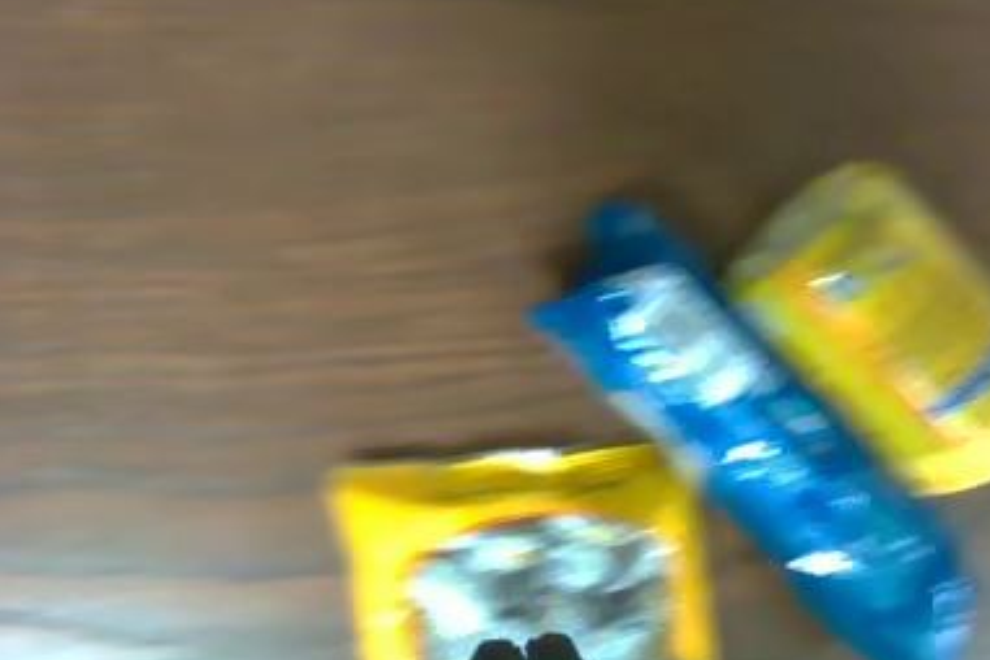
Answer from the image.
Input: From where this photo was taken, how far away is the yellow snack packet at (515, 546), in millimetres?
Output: 243
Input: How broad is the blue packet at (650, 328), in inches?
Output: 1.7
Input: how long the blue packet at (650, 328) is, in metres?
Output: 0.176
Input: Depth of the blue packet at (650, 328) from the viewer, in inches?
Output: 9.4
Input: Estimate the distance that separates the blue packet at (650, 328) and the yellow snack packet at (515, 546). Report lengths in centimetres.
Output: 7.3
